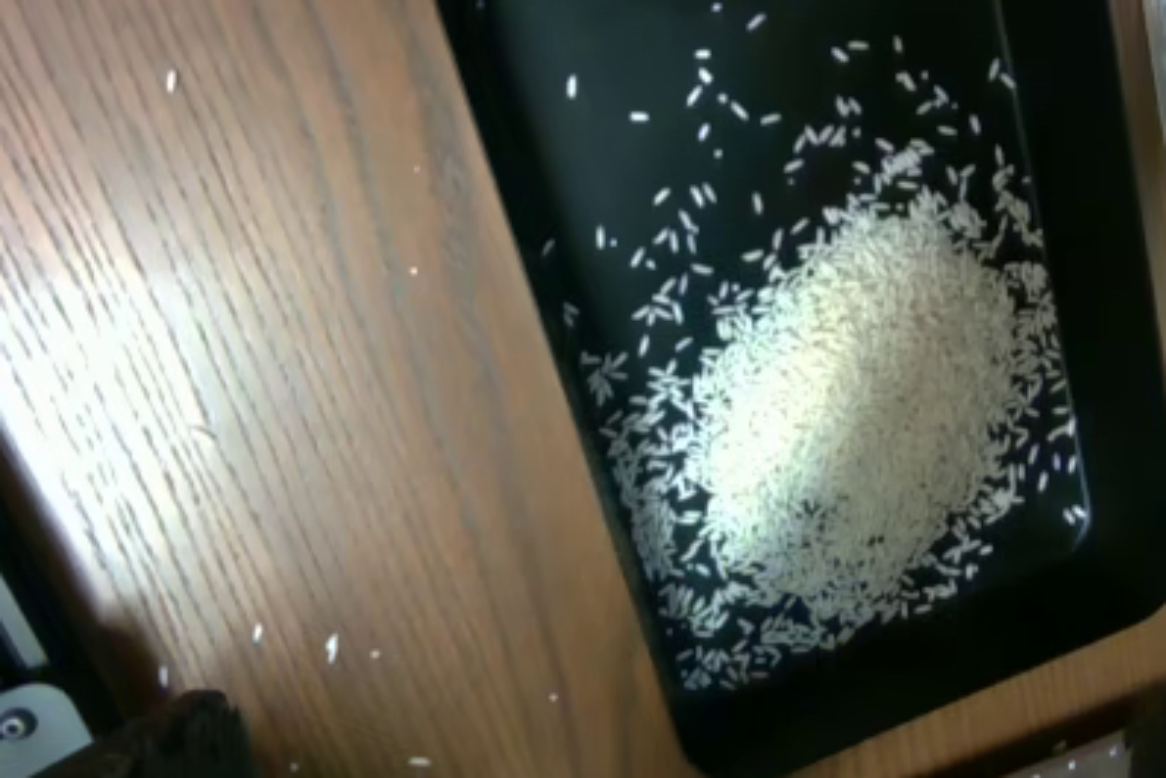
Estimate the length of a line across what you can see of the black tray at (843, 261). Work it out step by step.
Real size: about 18.9 cm
Endpoints: (556, 356), (1128, 169)
Apparent size = sqrt((1128 - 556)^2 + (356 - 169)^2) = 602 px
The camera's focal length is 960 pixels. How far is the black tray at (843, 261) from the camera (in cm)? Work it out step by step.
Depth = focal length * real size / apparent size = 960 * 18.9 / 602 = 30.1 cm
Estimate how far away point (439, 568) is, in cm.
30.8
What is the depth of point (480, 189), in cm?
28.7
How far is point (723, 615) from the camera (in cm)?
33.2
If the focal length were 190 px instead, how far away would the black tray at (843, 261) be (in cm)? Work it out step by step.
Depth = focal length * real size / apparent size = 190 * 18.9 / 602 = 6.0 cm
